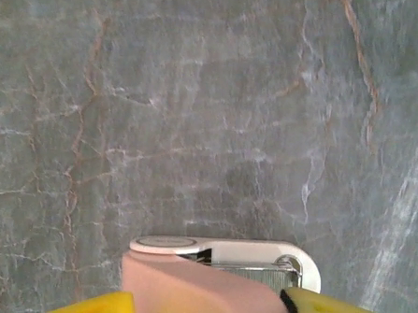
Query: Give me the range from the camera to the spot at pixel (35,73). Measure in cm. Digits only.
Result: 14.8
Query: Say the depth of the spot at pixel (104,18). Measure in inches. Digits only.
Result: 5.8
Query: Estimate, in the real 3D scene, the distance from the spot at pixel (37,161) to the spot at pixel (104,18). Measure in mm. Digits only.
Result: 63
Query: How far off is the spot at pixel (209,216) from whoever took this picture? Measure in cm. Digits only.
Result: 13.9
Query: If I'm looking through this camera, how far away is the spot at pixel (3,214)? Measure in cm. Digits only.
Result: 14.4
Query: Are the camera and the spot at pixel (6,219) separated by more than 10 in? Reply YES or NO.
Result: NO
